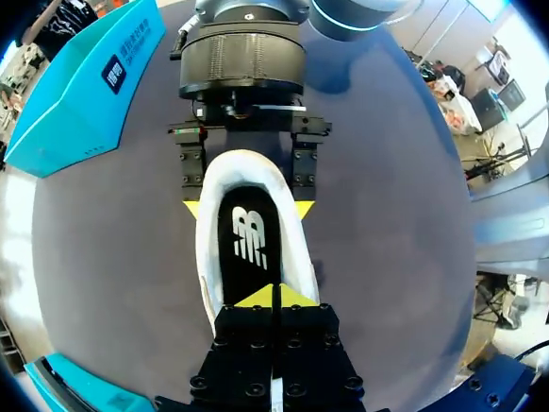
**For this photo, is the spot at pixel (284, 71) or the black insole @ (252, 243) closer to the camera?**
The closer one is the spot at pixel (284, 71).

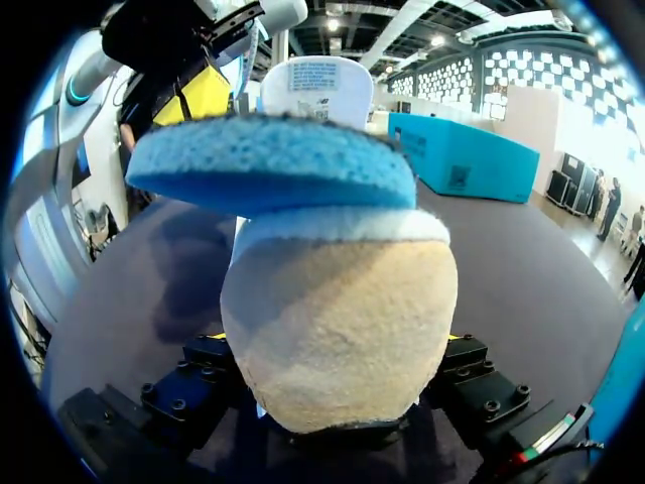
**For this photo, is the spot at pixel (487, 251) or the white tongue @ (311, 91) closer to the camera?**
The closer one is the white tongue @ (311, 91).

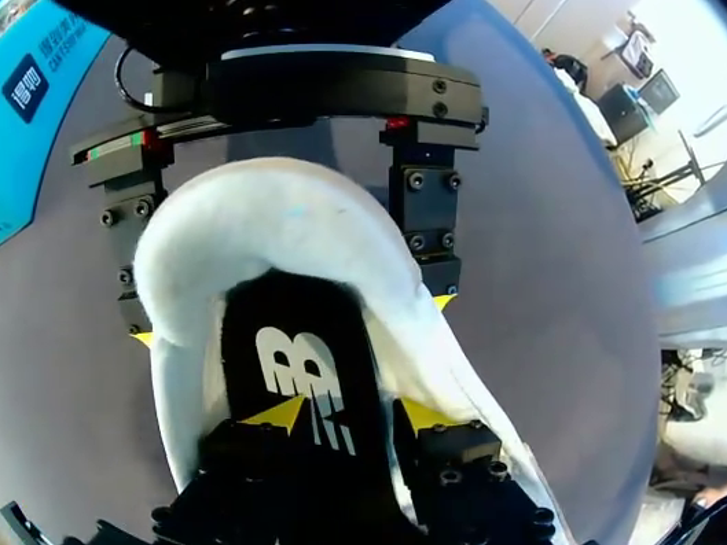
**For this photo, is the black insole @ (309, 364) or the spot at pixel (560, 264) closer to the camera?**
The closer one is the black insole @ (309, 364).

